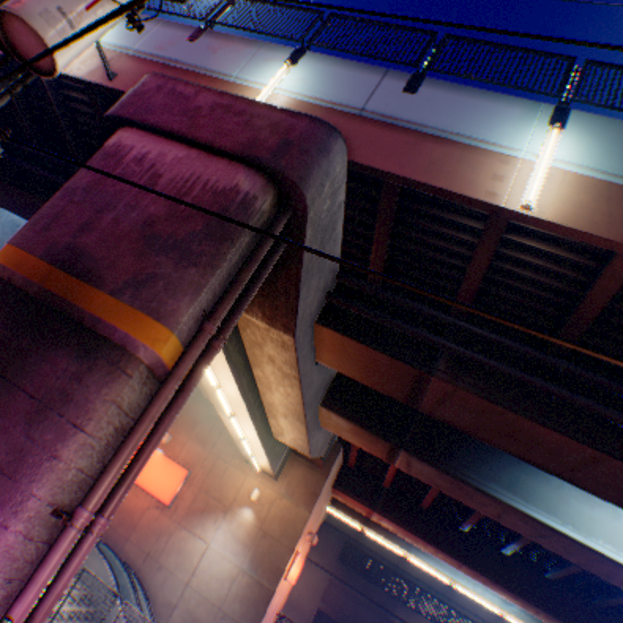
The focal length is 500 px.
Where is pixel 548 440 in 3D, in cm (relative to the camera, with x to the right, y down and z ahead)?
(428, 228, 1038)

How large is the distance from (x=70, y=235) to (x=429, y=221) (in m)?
6.21

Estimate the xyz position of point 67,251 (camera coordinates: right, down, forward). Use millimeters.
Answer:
(-3533, -858, 6875)

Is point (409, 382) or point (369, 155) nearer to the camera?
point (369, 155)

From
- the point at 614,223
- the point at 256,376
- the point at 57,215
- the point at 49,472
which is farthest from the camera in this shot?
the point at 256,376

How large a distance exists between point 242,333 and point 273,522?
12962 mm

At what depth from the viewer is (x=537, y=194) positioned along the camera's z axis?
7.97 meters

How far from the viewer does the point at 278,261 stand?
8.69 metres

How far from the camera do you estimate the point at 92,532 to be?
243 inches

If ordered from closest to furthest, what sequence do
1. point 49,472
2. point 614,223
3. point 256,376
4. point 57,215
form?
1. point 49,472
2. point 57,215
3. point 614,223
4. point 256,376

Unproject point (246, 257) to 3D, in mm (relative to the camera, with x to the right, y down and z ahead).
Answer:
(-967, -808, 7367)

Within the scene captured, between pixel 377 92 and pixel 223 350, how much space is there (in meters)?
6.05

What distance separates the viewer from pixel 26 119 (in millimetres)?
12669

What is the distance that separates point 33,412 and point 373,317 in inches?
263

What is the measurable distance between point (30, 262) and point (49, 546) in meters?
3.63

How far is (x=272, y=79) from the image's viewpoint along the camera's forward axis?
9.57 metres

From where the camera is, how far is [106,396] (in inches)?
237

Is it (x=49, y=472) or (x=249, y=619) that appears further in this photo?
(x=249, y=619)

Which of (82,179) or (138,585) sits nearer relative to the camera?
(82,179)

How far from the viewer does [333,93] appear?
9.32 meters

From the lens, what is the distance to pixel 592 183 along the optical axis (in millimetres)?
8116

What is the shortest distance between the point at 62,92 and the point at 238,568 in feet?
59.7

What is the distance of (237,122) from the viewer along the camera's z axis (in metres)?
7.91
